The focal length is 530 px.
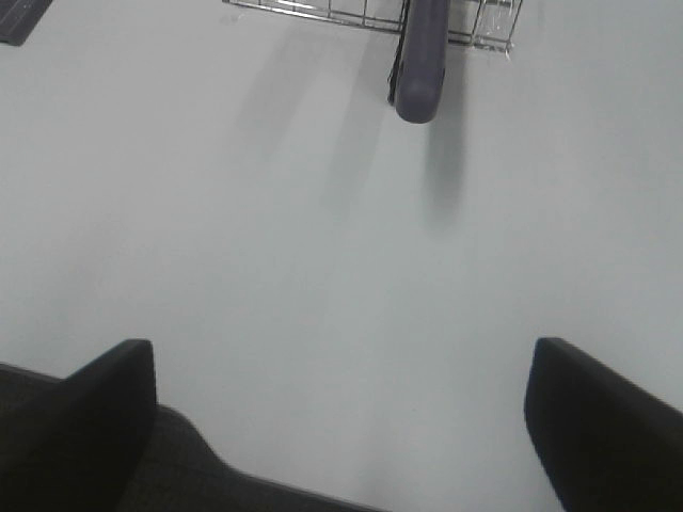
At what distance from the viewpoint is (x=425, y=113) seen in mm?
313

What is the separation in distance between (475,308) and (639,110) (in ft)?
0.892

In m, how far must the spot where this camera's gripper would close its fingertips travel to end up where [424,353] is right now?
0.243

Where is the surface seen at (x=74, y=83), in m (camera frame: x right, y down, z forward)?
(-0.236, -0.136, 0.475)

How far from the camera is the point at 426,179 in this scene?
1.430ft

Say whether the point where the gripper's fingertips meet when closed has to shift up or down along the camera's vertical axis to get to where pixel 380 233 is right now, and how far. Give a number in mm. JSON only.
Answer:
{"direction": "up", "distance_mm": 35}

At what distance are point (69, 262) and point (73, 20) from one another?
0.279m

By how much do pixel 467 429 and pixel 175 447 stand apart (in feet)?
0.573

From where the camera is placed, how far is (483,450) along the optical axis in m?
0.322

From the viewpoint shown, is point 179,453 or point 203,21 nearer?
point 179,453

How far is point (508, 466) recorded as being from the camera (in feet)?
1.043

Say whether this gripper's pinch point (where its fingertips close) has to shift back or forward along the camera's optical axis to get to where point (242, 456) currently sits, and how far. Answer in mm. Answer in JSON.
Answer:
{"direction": "forward", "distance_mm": 194}

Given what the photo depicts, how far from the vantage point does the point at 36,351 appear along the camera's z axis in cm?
34.2

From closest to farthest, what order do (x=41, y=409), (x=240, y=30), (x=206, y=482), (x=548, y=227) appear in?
1. (x=41, y=409)
2. (x=206, y=482)
3. (x=548, y=227)
4. (x=240, y=30)

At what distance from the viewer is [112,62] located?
494 mm

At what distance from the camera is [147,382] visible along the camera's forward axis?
11.5cm

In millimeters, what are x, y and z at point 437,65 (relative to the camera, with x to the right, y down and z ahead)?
(57, -102, 319)

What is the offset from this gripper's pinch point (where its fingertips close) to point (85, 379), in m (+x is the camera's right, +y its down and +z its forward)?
(-0.045, -0.006, -0.026)

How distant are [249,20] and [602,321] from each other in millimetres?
422

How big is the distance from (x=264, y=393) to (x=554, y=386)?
252mm

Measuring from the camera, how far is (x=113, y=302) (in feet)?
1.190

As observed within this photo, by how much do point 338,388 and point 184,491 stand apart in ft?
0.342

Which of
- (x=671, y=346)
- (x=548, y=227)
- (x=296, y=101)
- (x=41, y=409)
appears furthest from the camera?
(x=296, y=101)

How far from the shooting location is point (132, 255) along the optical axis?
1.257 feet

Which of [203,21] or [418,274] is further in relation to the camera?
[203,21]

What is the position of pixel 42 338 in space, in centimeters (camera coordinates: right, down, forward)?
(-19.3, 6.5, 34.7)

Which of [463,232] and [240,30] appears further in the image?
[240,30]
